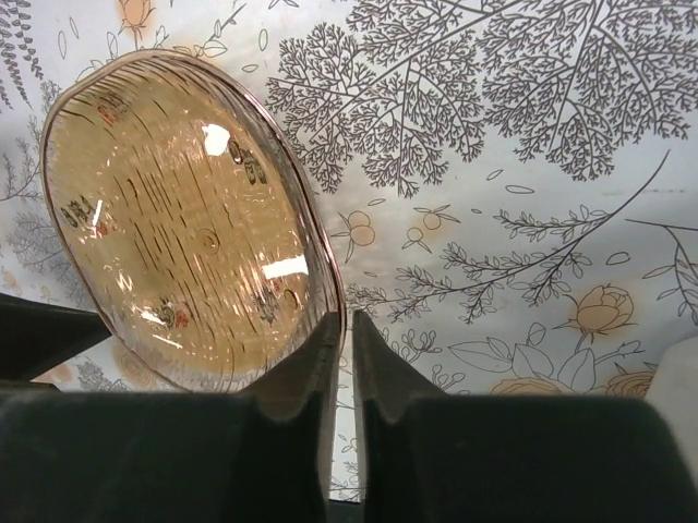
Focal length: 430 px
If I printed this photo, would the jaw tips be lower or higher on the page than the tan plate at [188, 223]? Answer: Lower.
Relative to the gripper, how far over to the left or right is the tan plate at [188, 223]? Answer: 7.4 centimeters left.
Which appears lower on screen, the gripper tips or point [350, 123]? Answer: The gripper tips.
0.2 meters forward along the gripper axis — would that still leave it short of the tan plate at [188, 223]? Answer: Nope.
